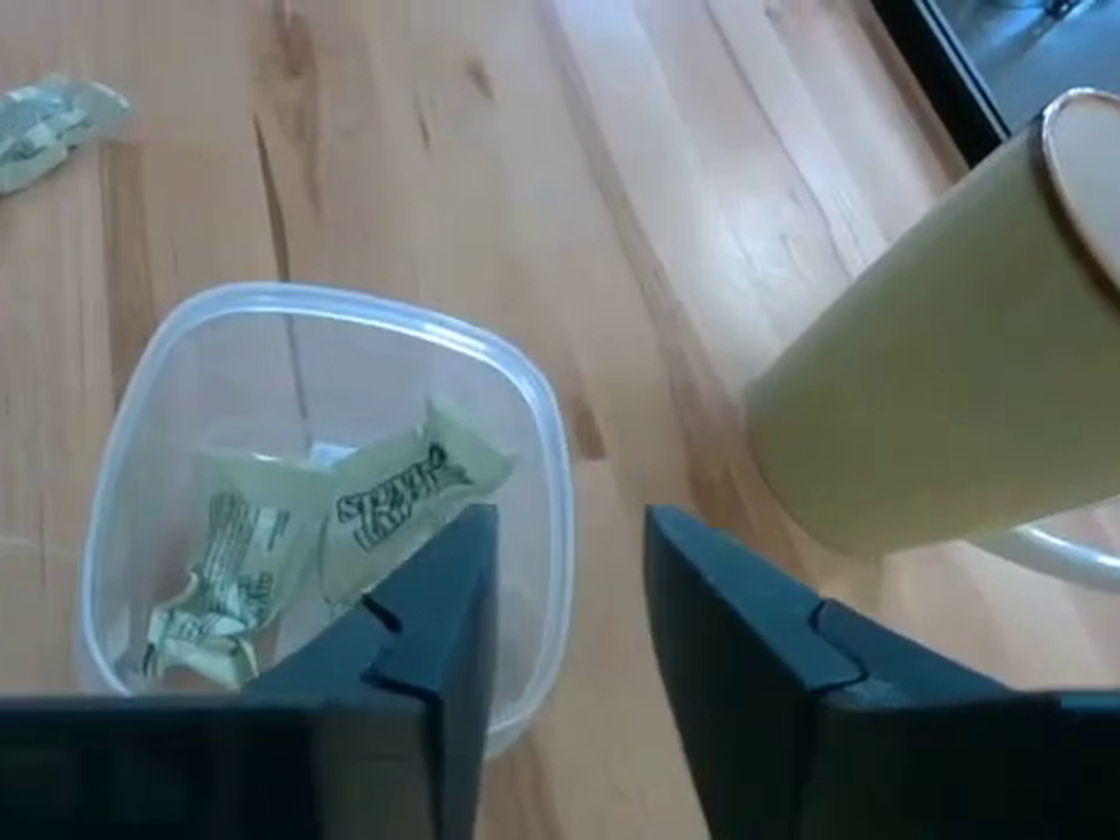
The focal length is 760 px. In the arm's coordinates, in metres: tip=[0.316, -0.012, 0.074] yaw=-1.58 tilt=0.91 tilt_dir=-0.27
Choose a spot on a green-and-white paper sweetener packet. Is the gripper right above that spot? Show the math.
Green-and-white paper sweetener packet: pixel (409, 479)
Going straight down, the gripper lands at: (441, 664)
Offset right in the image ≈ -0.016 m
Offset up in the image ≈ 0.035 m
Image right, in the arm's axes = (cos(yaw), sin(yaw)) = (cos(-1.58), sin(-1.58)) = (-0.009, -1.000)
Image up, in the arm's axes = (-sin(yaw), cos(yaw)) = (1.000, -0.009)
Move = offset right × image right + offset up × image up = -0.016 × (-0.009, -1.000) + 0.035 × (1.000, -0.009) = (0.035, 0.016) m
New position = tip + move = (0.316, -0.012) + (0.035, 0.016) = (0.351, 0.004) m
Length of the move = √(0.035² + 0.016²) = 0.038 m
Lined up (within 0.02 m)? 0.038 ≥ 0.02, so no
